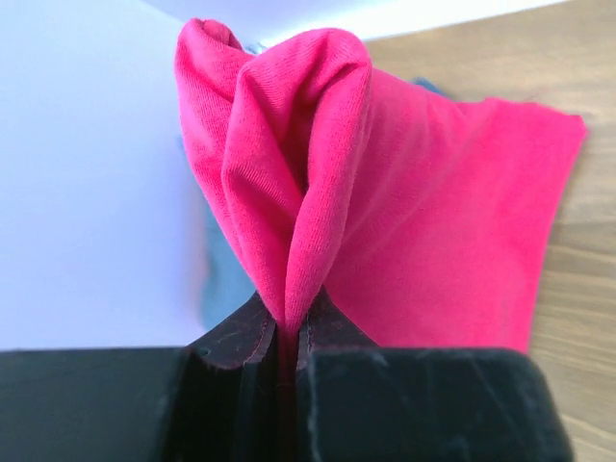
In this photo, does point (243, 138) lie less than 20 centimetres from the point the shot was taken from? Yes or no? Yes
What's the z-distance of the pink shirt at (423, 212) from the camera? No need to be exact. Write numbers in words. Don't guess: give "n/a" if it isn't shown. Twenty-three centimetres
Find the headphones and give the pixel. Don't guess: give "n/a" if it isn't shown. n/a
